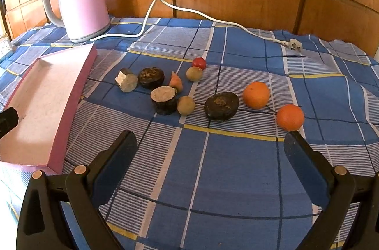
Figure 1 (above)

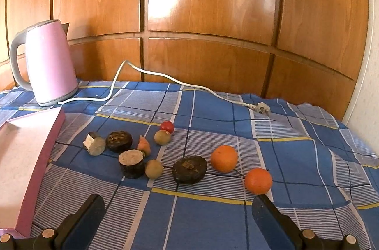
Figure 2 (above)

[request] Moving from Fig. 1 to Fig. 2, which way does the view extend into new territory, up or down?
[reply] up
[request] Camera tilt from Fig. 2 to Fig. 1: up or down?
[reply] down
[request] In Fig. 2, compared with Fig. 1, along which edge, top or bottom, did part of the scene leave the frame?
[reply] bottom
